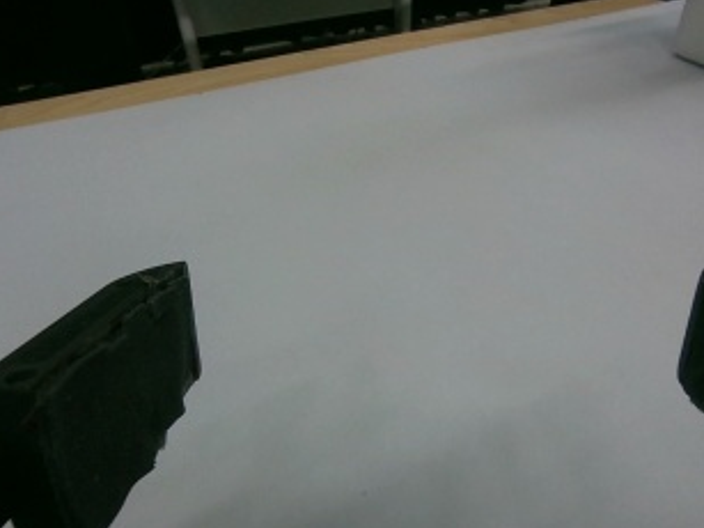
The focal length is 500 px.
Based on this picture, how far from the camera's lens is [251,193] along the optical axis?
0.282 m

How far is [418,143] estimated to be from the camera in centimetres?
31.9

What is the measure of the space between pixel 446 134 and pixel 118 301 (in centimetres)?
28.4

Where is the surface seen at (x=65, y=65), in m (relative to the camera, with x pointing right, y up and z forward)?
(-0.888, 0.618, 1.620)

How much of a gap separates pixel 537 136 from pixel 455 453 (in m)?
0.233

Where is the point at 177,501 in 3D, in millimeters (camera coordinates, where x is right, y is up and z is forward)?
(-54, -74, 158)

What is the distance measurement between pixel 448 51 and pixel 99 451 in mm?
445

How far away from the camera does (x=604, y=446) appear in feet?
0.533

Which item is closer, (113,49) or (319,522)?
(319,522)

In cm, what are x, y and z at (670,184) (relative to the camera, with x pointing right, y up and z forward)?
(18.6, 4.6, 27.5)

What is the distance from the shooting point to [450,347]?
0.197 m

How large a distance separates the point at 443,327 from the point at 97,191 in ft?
0.687

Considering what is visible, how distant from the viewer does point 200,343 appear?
0.670ft

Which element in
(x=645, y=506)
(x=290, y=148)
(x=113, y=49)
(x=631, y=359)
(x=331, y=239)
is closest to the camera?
(x=645, y=506)

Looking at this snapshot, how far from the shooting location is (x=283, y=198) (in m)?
0.279

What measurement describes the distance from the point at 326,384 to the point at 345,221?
99mm

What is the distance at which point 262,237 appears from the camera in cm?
25.3

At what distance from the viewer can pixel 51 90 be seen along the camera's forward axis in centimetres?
170.6

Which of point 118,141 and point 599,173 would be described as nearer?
point 599,173

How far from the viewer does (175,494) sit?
15.9 cm

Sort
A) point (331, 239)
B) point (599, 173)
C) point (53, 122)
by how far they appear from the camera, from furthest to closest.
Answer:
1. point (53, 122)
2. point (599, 173)
3. point (331, 239)

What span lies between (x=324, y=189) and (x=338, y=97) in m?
0.123

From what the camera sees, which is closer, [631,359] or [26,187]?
[631,359]
